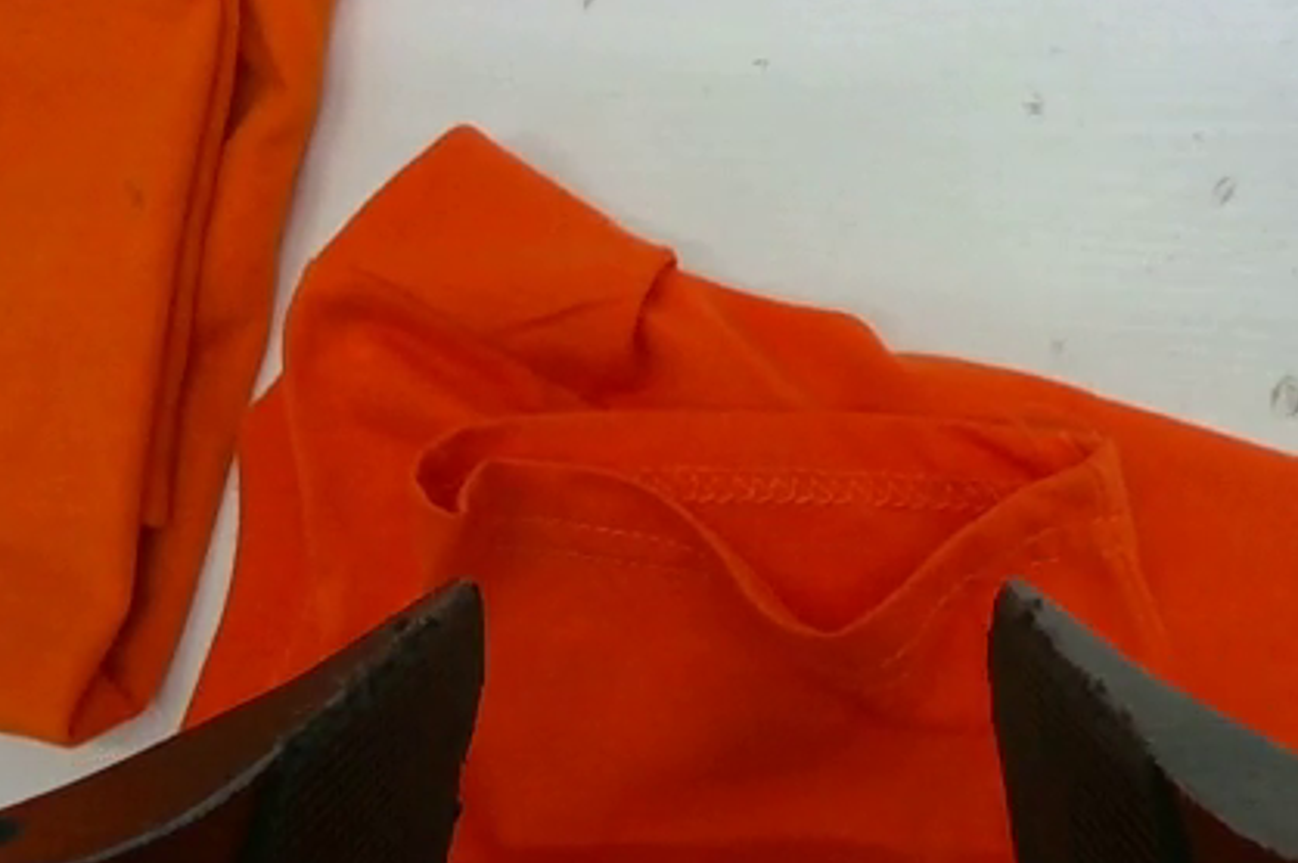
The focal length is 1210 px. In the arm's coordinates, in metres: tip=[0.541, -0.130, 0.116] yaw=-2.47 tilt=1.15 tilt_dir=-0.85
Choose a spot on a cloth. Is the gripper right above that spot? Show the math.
Cloth: at (48, 66)
Going straight down, the gripper lands at: (786, 731)
Gap right in the image ≈ -0.161 m
Gap up in the image ≈ 0.143 m
Image right, in the arm's axes = (cos(yaw), sin(yaw)) = (cos(-2.47), sin(-2.47)) = (-0.783, -0.622)
Image up, in the arm's axes = (-sin(yaw), cos(yaw)) = (0.622, -0.783)
Move = gap right × image right + gap up × image up = -0.161 × (-0.783, -0.622) + 0.143 × (0.622, -0.783) = (0.215, -0.012) m
Goal = tip + move = (0.541, -0.130) + (0.215, -0.012) = (0.756, -0.142) m
Distance to move = √(0.215² + (-0.012)²) = 0.215 m
Lined up (within 0.02 m)? 0.215 ≥ 0.02, so no
